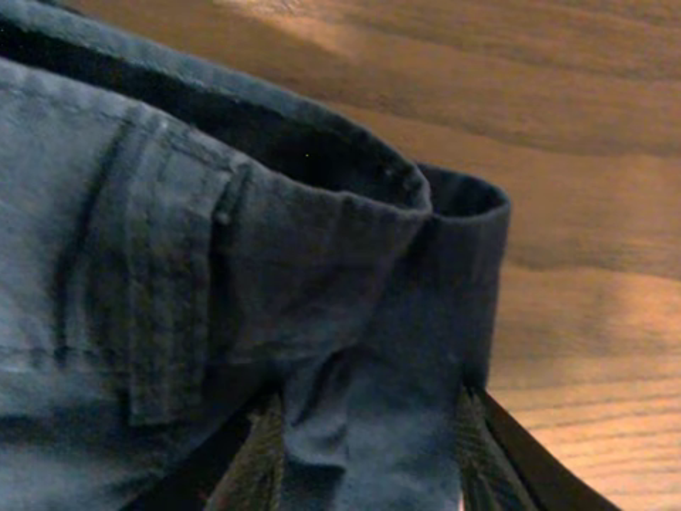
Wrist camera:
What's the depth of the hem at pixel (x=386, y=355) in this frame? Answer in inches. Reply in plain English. The hem at pixel (x=386, y=355) appears at a camera distance of 3.9 in.
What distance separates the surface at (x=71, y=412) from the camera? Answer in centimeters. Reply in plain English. The surface at (x=71, y=412) lies at roughly 9.2 cm from the camera.
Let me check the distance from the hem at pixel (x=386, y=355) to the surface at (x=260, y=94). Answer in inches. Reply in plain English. distance from the hem at pixel (x=386, y=355) to the surface at (x=260, y=94) is roughly 2.3 in
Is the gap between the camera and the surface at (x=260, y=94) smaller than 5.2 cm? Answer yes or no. No.
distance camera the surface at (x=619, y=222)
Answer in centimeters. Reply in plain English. Along the camera's viewing axis, the surface at (x=619, y=222) is 10.3 cm out.
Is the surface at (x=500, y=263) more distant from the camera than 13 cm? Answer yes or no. No.
